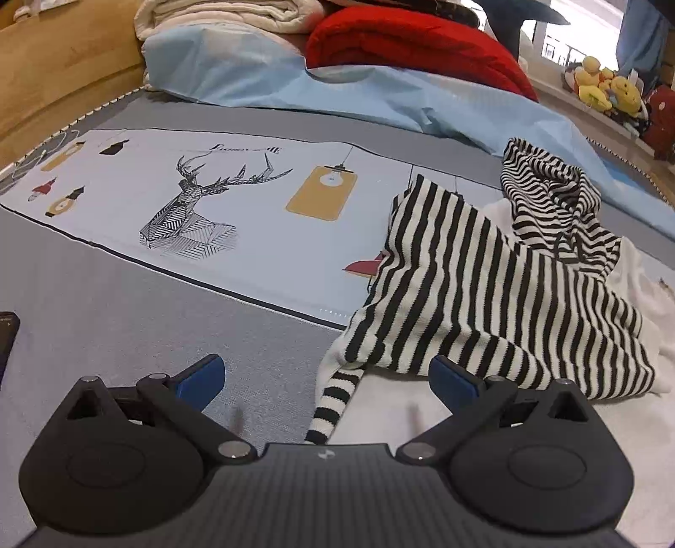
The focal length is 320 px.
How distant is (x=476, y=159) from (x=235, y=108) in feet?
1.718

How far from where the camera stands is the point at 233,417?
0.621 ft

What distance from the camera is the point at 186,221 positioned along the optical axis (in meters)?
0.323

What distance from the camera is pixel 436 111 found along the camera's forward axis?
0.535 meters

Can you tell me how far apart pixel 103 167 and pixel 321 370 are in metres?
0.520

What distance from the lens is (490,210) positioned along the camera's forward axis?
1.075ft

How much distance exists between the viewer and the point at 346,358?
0.658 ft

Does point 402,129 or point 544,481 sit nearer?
point 544,481

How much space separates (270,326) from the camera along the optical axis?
0.241m

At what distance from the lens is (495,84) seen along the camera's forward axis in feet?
1.688

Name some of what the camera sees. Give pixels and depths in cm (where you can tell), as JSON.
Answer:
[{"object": "phone", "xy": [7, 333]}, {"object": "blue sheet", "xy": [380, 96], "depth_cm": 58.8}, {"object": "red cushion", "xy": [412, 38], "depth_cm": 50.0}, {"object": "thin striped strip", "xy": [333, 401], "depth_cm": 18.7}, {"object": "grey bed cover", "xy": [127, 320], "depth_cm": 23.1}]

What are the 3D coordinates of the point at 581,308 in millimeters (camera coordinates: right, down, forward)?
(247, 26, 232)

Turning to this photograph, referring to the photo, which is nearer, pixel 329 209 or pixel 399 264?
pixel 399 264

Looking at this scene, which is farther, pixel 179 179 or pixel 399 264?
pixel 179 179

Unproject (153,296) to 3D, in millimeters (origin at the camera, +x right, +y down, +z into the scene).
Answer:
(-158, 13, 250)

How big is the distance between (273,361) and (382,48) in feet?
2.214

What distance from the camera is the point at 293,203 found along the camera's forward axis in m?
0.354

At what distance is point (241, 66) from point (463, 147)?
532 millimetres
